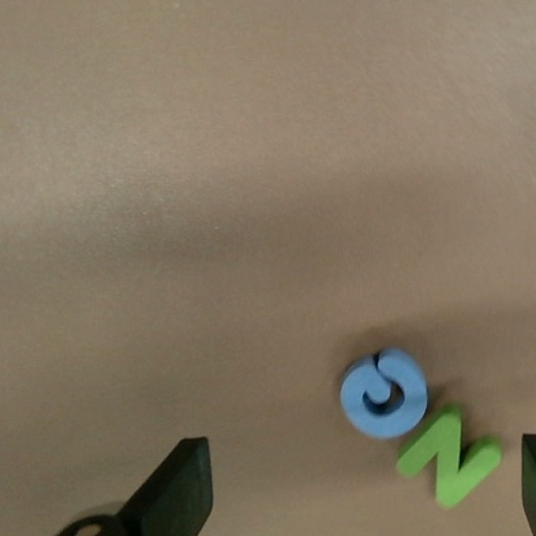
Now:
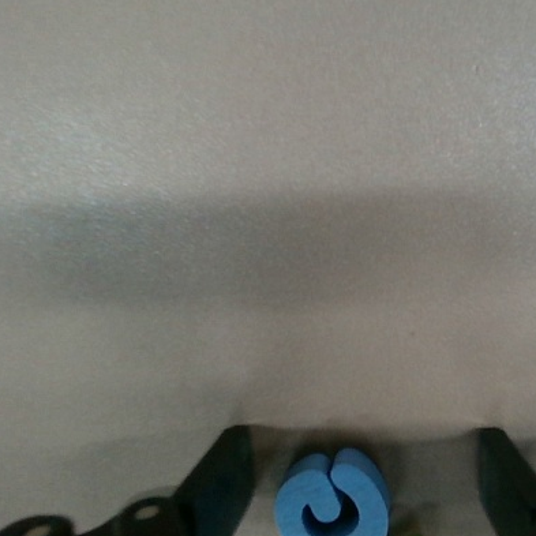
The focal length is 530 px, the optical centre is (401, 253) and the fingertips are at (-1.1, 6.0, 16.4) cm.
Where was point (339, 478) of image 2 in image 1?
[385, 369]
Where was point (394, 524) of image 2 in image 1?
[432, 394]
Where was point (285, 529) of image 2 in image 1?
[351, 412]
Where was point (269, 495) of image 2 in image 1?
[334, 389]
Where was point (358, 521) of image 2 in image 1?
[404, 398]
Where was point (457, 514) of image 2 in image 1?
[477, 381]
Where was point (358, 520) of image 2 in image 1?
[404, 397]
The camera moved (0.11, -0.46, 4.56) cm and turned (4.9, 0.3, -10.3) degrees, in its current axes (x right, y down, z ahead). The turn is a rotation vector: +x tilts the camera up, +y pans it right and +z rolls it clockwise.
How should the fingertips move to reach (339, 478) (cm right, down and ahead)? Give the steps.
In image 1: (385, 369)
Lens distortion: small
With the camera's turn undone = (385, 369) rotated by (-4.9, -0.3, 10.3) degrees = (357, 412)
Shift in y = 412 - 478 = -66 px
Pixels from centre = 412 - 253 = 159 px
Depth = (focal length * move down - pixels from centre * move ahead) / shift = (530 * (-0.46) - 159 * 4.56) / (-66) = (-243.8 - 725.04) / (-66) = -968.84 / (-66) = 14.7 cm
Right of the camera = (x - centre x) * depth / focal length = (339 - 401) * 14.7 / 530 = -1.7 cm
Down from the camera = (y - centre y) * depth / focal length = (478 - 253) * 14.7 / 530 = 6.2 cm
From the fingertips = (right, down, depth) - fingertips = (-1.7, 6.2, 14.7) - (-1.1, 6.0, 16.4) = (-0.6, 0.2, -1.7) cm
Would the fingertips close on that exact spot? yes
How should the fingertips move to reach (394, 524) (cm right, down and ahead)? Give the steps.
In image 1: (432, 394)
Lens distortion: small
With the camera's turn undone = (432, 394) rotated by (-4.9, -0.3, 10.3) degrees = (399, 447)
Shift in y = 447 - 524 = -77 px
Pixels from centre = 447 - 253 = 194 px
Depth = (focal length * move down - pixels from centre * move ahead) / shift = (530 * (-0.46) - 194 * 4.56) / (-77) = (-243.8 - 884.64) / (-77) = -1128.44 / (-77) = 14.7 cm
Right of the camera = (x - centre x) * depth / focal length = (394 - 401) * 14.7 / 530 = -0.2 cm
Down from the camera = (y - centre y) * depth / focal length = (524 - 253) * 14.7 / 530 = 7.5 cm
From the fingertips = (right, down, depth) - fingertips = (-0.2, 7.5, 14.7) - (-1.1, 6.0, 16.4) = (0.9, 1.5, -1.7) cm
Would the fingertips close on that exact spot? maybe
